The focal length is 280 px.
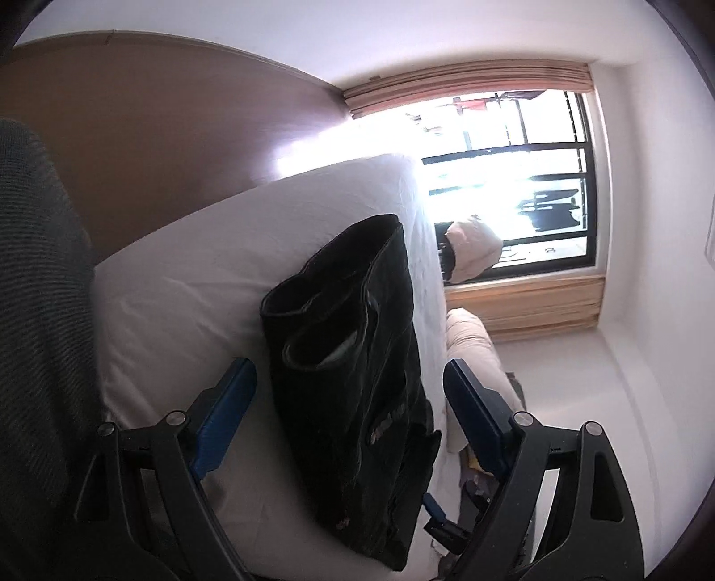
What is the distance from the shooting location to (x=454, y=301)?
3.43 metres

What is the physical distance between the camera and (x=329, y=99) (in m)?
2.31

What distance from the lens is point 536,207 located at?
122.86 inches

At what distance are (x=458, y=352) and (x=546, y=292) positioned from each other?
2.58m

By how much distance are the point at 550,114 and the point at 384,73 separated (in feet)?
7.62

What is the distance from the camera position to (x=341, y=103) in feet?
8.51

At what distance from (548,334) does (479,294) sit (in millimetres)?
1526

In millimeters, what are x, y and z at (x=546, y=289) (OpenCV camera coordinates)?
(2712, -39, 3193)

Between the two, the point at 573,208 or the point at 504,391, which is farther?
the point at 573,208

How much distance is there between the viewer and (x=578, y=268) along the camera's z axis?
325.9 cm

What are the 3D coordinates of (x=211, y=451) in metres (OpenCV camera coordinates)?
(-0.043, 0.049, 0.067)

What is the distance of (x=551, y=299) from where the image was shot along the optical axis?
323.6 centimetres

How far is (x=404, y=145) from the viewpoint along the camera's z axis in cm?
324.5

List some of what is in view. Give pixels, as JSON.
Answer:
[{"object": "pants", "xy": [357, 357]}, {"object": "white bed", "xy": [178, 286]}, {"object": "window", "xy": [513, 178]}]

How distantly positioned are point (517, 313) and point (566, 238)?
1412 mm

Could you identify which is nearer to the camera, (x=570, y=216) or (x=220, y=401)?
(x=220, y=401)

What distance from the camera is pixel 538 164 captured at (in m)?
2.84

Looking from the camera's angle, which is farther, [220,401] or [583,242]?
[583,242]
